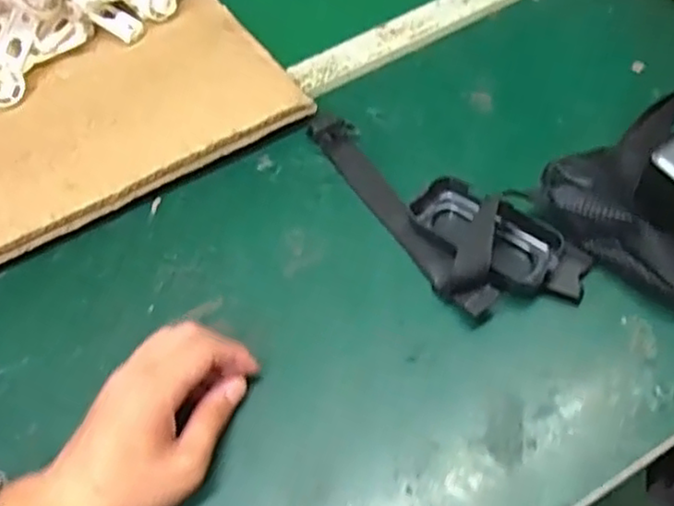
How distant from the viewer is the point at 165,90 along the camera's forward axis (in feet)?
2.065

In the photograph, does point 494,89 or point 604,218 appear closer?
point 604,218

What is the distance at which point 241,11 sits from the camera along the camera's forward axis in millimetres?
701

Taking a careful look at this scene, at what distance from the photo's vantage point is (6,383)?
1.574 ft

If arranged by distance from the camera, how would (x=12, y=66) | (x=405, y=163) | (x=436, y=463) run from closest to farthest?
(x=436, y=463) → (x=405, y=163) → (x=12, y=66)

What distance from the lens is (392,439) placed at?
17.16 inches

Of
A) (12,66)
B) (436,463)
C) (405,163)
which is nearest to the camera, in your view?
(436,463)

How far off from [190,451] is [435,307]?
0.634ft

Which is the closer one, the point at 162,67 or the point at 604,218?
the point at 604,218

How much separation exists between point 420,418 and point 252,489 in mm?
116

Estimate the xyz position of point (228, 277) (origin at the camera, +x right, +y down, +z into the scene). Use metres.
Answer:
(-0.082, 0.019, 0.514)

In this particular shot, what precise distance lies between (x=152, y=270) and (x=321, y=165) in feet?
0.532

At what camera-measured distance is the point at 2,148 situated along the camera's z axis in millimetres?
602

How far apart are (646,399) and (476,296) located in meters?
0.124

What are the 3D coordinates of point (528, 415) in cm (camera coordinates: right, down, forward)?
(12.3, 10.4, 43.5)

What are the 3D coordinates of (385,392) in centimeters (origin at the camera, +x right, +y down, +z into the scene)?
(3.2, 9.3, 45.2)

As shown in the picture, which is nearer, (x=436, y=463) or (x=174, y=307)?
(x=436, y=463)

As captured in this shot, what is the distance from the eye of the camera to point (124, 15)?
68.7 centimetres

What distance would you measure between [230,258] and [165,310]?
2.50 inches

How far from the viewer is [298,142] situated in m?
0.584

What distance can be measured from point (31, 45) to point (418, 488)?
0.539m

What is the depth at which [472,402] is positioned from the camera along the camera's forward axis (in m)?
0.444

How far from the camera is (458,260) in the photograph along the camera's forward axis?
45.9cm
